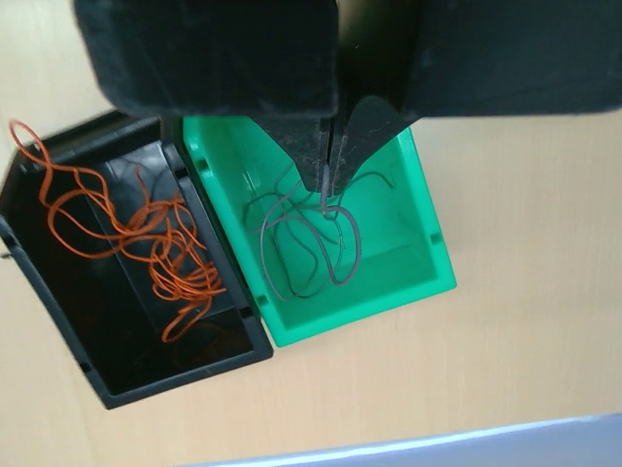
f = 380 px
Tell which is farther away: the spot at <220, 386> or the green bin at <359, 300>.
The spot at <220, 386>
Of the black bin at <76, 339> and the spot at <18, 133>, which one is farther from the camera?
The spot at <18, 133>
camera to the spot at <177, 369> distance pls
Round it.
24 centimetres
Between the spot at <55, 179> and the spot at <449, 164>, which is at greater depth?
The spot at <449, 164>
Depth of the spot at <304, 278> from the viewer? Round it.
30 centimetres
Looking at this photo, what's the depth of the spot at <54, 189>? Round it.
25 centimetres
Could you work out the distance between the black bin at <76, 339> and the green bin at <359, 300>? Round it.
18 centimetres
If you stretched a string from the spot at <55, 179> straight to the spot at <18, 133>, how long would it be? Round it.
6 centimetres
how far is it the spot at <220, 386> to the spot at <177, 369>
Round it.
10 centimetres
